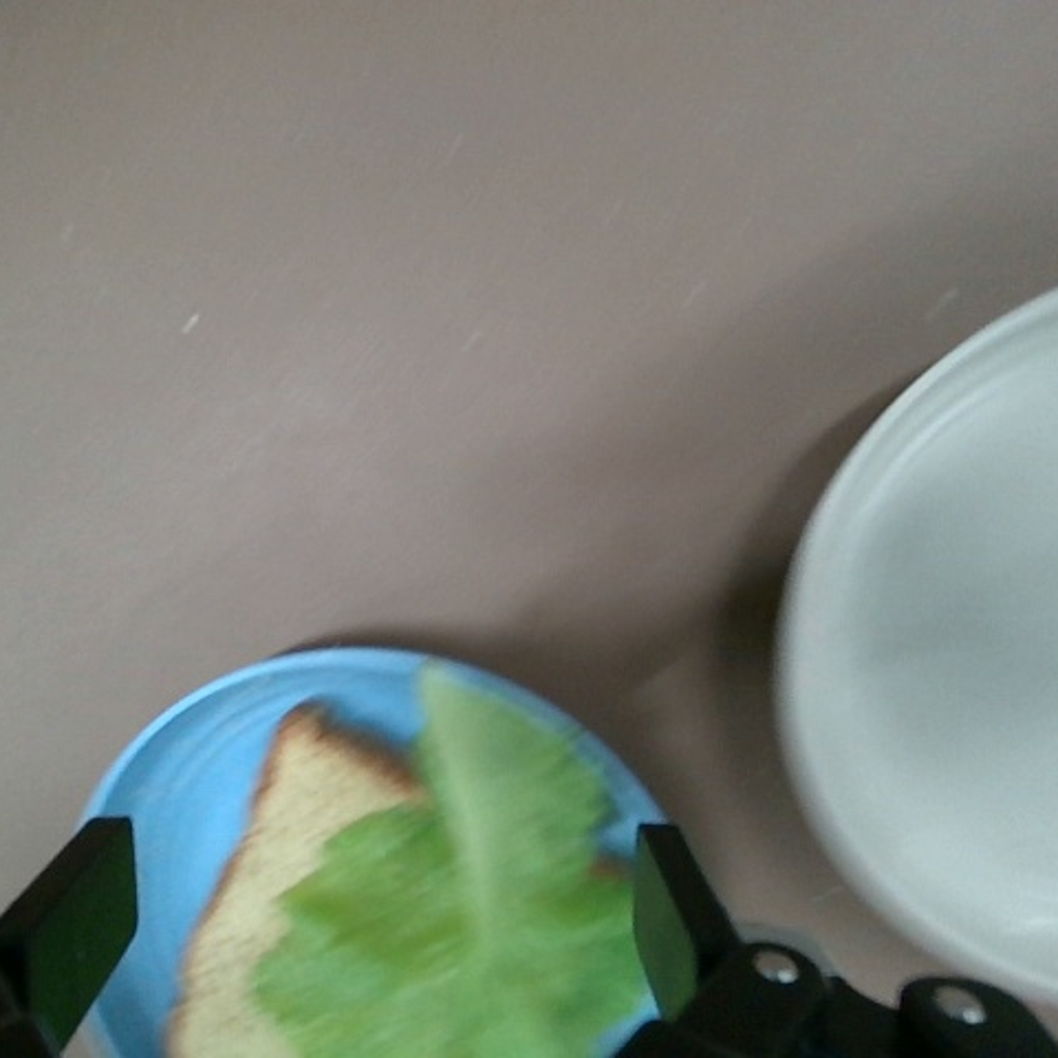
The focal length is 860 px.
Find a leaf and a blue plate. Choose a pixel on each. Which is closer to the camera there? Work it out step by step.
Leaf: pixel (457, 926), depth ≈ 23.2 cm
Blue plate: pixel (184, 781), depth ≈ 27.4 cm
Depths: 23.2 < 27.4
Closer to the camera: leaf
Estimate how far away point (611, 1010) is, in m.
0.23
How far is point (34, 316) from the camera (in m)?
0.27
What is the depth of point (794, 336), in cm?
23.1
